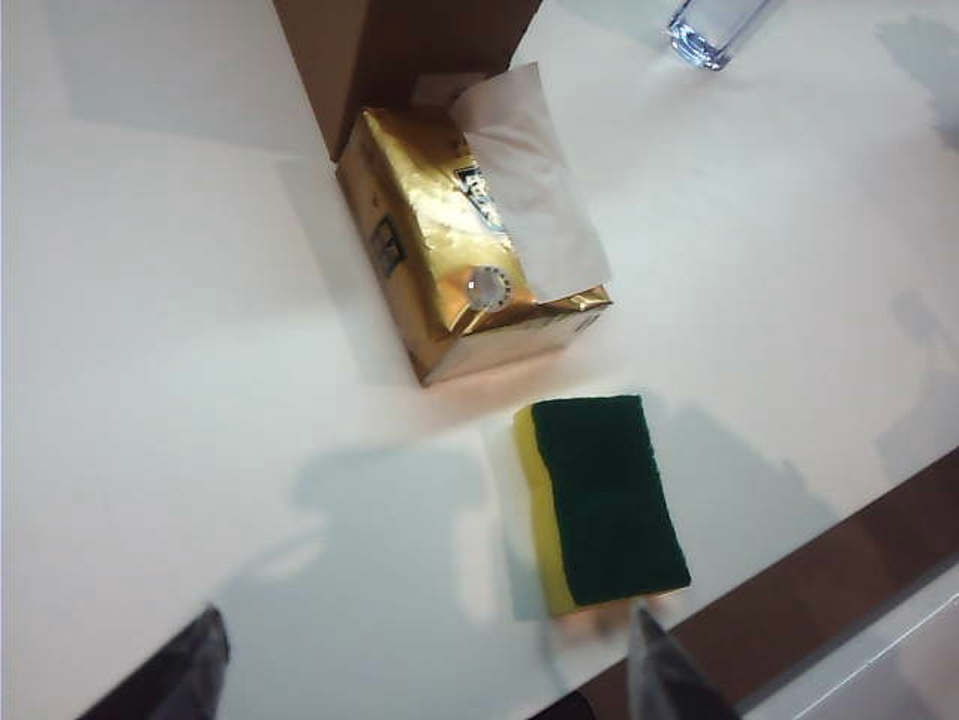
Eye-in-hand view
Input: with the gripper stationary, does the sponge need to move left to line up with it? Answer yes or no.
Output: Yes
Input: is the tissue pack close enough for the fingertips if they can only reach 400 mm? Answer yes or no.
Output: Yes
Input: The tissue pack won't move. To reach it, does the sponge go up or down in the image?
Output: Up
